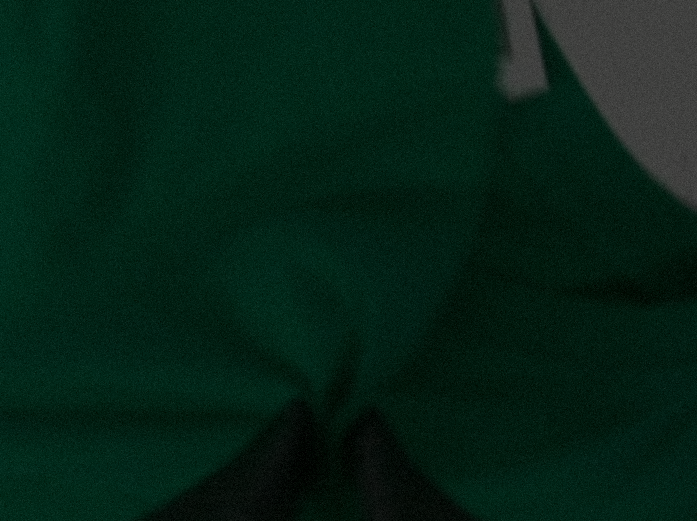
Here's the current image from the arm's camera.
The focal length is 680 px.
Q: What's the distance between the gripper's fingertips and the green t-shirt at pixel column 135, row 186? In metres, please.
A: The green t-shirt at pixel column 135, row 186 is located 0.115 metres from the end effector's fingertips.
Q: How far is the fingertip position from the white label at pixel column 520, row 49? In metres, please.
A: The distance from the fingertips to the white label at pixel column 520, row 49 is 0.109 metres.
